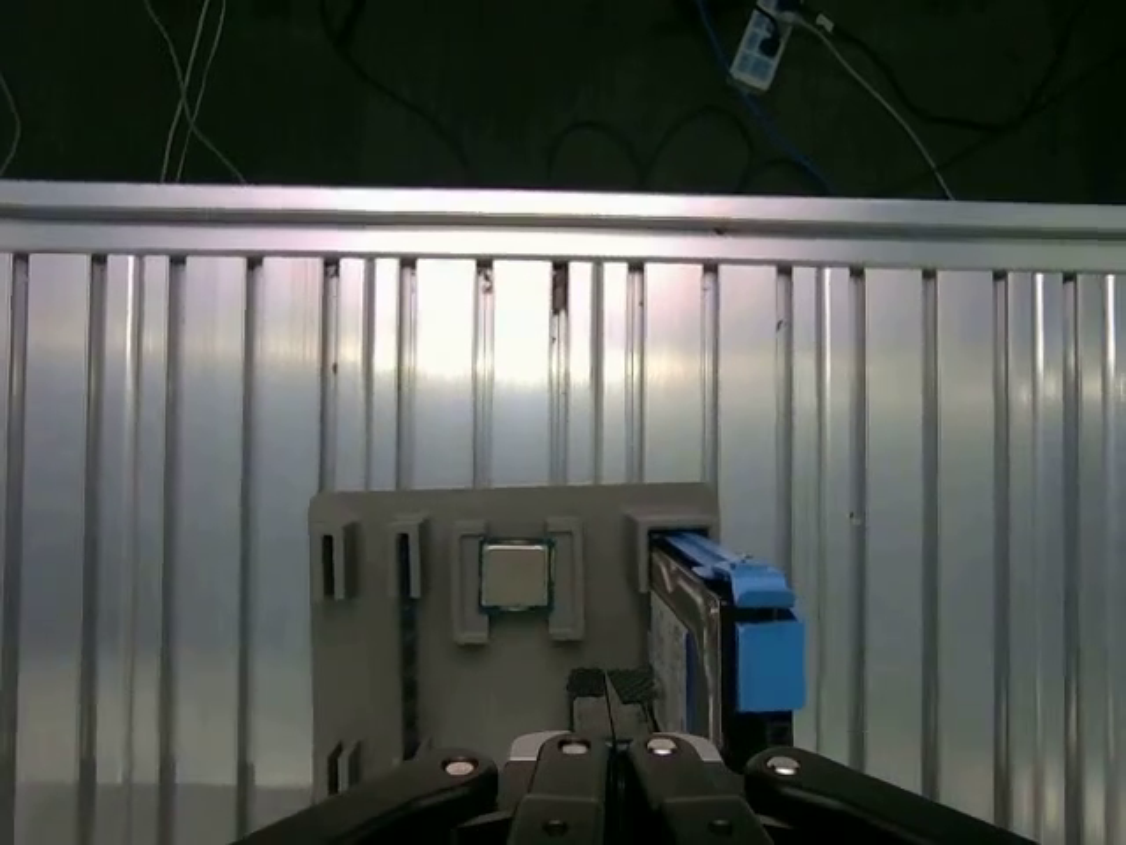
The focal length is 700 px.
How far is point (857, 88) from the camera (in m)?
1.238
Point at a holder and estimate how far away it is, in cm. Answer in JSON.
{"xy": [372, 706], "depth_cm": 35.0}
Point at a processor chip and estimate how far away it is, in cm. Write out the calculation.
Position in the image: (518, 573)
Edges: (481, 577), (549, 577)
Size in the image = 549 - 481 = 68 px
Physical size ≈ 3.4 cm
Depth = focal length · physical size / size in the image = 700 · 3.4 / 68 = 35.0 cm
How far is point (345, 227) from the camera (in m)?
0.365
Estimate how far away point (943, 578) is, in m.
0.371
